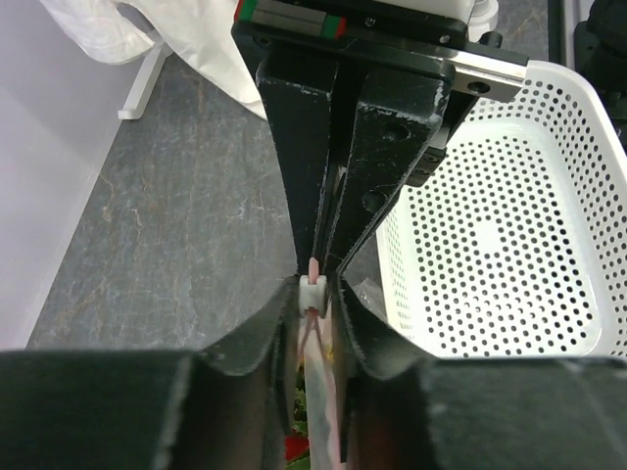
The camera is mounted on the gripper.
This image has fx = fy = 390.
**Please identify which of the surface at (287,70) and the surface at (569,321) is nearest the camera.
(A) the surface at (287,70) (B) the surface at (569,321)**
A

**Need the farther of the surface at (177,116) and the surface at (420,57) from the camera.
(A) the surface at (420,57) (B) the surface at (177,116)**
B

**From this vantage point, how far off is the surface at (560,115)?
(A) 80.2 centimetres (B) 44.2 centimetres (C) 145.7 centimetres**
B

